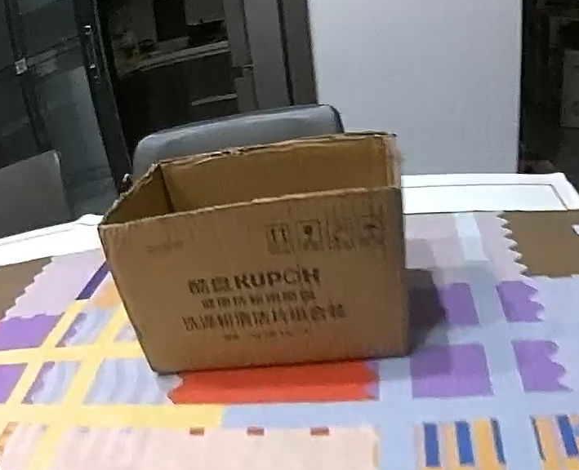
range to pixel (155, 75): 3.595 m
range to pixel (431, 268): 0.516 m
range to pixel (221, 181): 0.506 m
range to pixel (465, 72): 1.367 m
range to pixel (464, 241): 0.559 m
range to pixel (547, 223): 0.569 m
